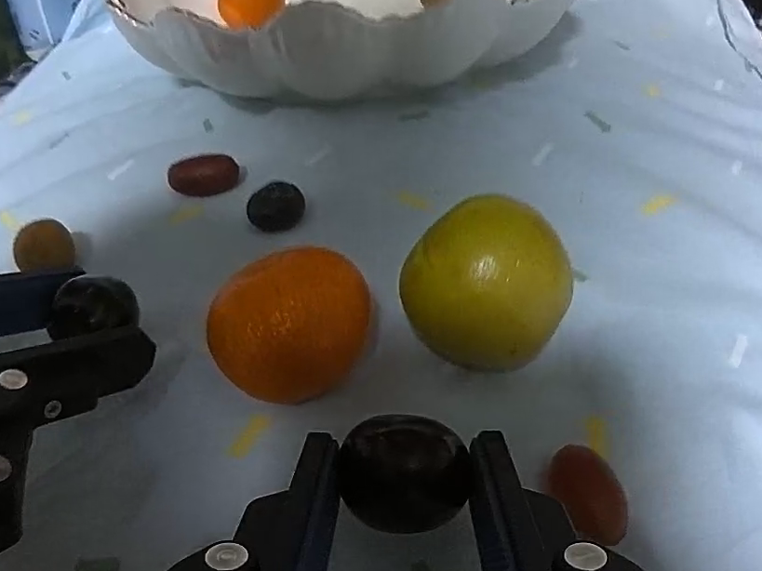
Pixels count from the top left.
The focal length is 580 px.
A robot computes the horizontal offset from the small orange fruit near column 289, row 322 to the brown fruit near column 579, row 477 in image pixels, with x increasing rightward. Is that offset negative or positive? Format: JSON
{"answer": "positive"}

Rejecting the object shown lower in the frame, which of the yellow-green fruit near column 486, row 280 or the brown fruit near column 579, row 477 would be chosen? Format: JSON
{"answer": "the yellow-green fruit"}

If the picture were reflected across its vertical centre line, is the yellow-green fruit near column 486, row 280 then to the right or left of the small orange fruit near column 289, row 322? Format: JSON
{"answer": "left"}

